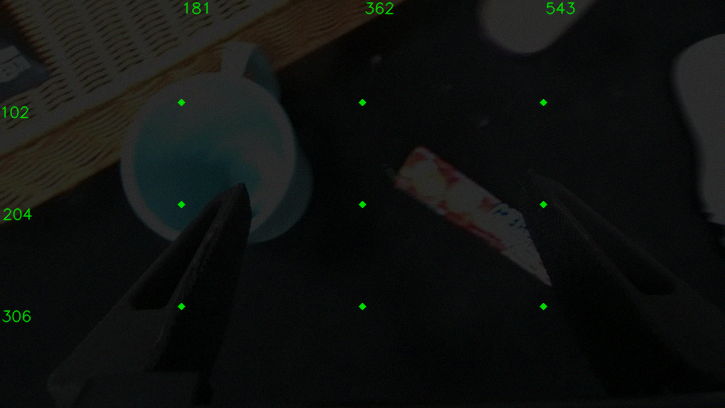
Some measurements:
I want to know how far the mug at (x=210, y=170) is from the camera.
About 245 mm.
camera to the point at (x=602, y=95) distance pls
About 263 mm.
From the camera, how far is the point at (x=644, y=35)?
About 268 mm.
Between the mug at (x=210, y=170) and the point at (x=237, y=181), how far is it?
About 21 mm.
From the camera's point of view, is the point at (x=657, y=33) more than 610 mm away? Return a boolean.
False
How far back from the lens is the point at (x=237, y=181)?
About 259 mm.
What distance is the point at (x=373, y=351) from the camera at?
About 240 mm.
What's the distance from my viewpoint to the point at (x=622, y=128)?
About 260 mm.
